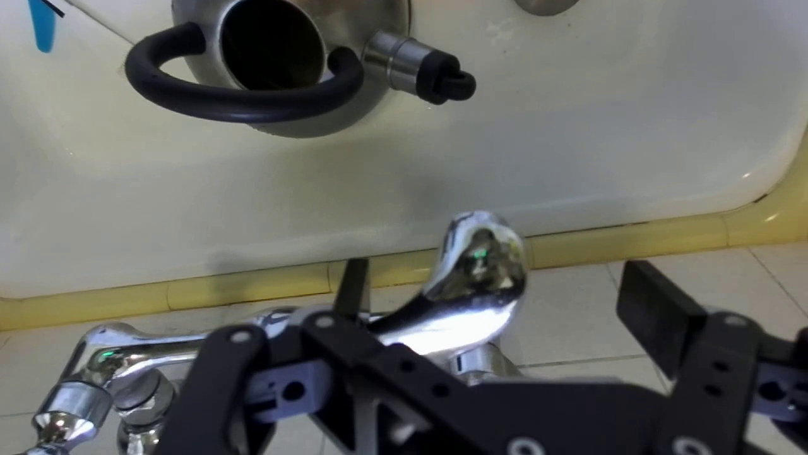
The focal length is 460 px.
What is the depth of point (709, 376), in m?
0.089
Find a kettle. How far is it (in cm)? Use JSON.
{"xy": [298, 62], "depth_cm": 34.7}
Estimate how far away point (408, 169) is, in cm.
45.4
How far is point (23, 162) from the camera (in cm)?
47.5
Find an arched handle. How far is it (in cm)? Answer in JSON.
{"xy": [214, 103], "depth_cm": 24.5}
